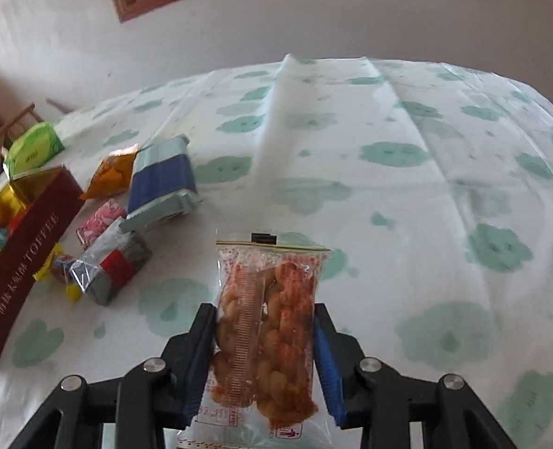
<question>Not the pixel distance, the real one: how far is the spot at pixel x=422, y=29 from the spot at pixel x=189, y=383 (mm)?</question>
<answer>1315 mm</answer>
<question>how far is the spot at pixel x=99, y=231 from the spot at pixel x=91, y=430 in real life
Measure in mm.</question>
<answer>190 mm</answer>
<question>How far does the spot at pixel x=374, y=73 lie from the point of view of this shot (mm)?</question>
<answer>411 mm</answer>
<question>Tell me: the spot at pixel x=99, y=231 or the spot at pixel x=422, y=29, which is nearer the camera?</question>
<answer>the spot at pixel x=99, y=231</answer>
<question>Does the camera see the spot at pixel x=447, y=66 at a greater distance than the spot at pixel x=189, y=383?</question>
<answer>yes</answer>
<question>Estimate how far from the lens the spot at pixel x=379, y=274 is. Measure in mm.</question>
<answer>171 mm</answer>
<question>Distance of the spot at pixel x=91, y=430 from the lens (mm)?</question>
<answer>50 mm</answer>
